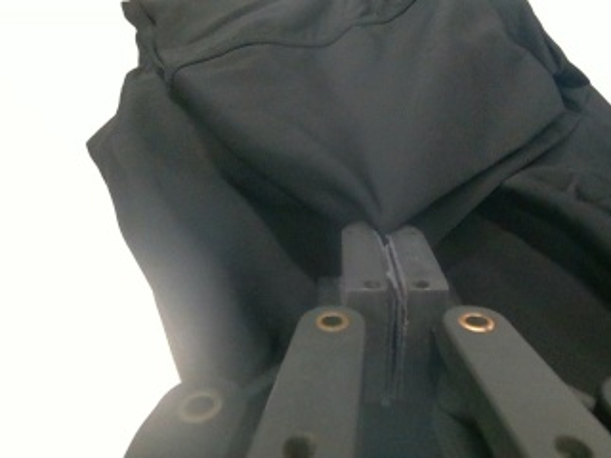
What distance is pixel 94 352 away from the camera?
15.2 cm

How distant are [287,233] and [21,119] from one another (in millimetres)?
161

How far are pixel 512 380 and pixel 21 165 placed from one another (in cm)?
22.9

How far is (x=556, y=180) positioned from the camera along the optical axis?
0.540 feet

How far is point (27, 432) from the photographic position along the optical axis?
0.463 feet

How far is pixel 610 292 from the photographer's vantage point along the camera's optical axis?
143 mm

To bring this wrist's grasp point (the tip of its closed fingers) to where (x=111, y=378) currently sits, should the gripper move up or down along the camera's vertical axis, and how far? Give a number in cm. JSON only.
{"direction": "down", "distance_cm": 4.4}

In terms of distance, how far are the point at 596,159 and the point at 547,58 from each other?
0.178 ft

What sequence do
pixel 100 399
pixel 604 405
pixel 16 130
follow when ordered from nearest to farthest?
pixel 604 405 < pixel 100 399 < pixel 16 130

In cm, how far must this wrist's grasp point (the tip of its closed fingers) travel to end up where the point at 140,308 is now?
9.0

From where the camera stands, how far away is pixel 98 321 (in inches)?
6.23

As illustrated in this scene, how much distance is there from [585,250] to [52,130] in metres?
0.25

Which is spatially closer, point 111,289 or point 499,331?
point 499,331

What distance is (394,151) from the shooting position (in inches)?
6.02

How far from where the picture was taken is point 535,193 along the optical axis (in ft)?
0.53

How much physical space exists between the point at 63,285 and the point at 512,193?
0.18 metres

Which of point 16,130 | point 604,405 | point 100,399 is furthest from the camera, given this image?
point 16,130

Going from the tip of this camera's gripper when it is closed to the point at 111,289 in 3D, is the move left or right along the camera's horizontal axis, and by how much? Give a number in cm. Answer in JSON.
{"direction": "left", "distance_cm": 9.1}

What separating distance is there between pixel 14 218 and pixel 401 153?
16.8 cm

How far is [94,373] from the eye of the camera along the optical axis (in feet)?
0.48

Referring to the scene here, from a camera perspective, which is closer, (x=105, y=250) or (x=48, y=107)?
(x=105, y=250)

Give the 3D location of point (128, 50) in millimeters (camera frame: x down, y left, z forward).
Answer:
(-103, 101, 246)

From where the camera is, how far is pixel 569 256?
15.5cm

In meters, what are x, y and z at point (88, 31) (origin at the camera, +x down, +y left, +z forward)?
(-0.120, 0.130, 0.262)

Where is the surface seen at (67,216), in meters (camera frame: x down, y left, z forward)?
(-0.005, 0.101, 0.187)

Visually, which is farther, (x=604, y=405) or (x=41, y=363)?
(x=41, y=363)

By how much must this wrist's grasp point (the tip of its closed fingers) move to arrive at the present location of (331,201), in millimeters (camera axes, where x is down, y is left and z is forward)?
(-17, 8, 47)
